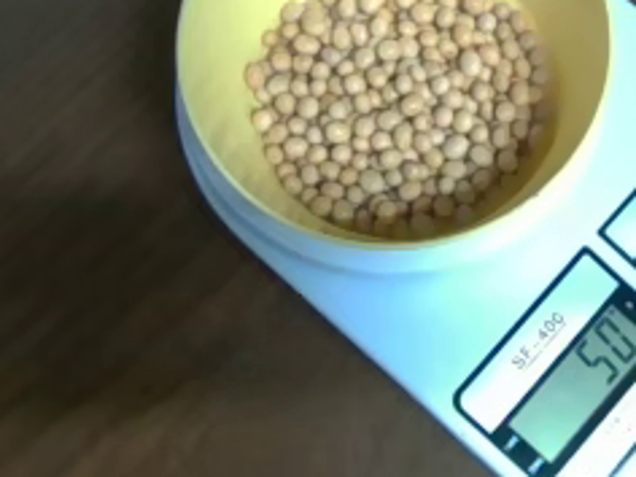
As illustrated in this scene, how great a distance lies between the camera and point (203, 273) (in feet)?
1.048

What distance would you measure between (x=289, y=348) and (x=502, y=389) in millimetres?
76

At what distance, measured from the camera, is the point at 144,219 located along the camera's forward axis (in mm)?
328

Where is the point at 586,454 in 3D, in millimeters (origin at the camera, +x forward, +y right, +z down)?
(266, 85, 68)

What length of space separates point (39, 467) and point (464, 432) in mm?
143

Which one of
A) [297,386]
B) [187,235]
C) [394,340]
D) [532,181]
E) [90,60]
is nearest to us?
[532,181]

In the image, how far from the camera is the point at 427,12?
28.0cm

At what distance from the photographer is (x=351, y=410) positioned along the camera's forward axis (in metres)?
0.299

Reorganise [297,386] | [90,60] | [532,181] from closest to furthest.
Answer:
[532,181] → [297,386] → [90,60]

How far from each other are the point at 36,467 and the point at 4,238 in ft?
0.267

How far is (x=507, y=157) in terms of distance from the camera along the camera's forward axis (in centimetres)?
26.3

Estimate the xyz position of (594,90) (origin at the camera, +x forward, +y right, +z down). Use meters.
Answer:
(0.238, 0.078, -0.042)

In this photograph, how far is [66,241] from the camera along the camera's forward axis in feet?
1.084

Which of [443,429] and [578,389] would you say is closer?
[578,389]

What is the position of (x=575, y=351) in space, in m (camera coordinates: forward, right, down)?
(0.273, 0.083, 0.037)

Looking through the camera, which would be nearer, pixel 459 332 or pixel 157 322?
pixel 459 332

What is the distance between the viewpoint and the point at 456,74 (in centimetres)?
27.2

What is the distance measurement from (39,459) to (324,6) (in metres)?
0.177

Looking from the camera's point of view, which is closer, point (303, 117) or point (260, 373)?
point (303, 117)

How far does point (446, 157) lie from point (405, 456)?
4.01 inches

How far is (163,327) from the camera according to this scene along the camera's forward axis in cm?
31.7

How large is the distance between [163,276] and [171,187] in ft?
0.107

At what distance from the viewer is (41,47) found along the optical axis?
352 mm
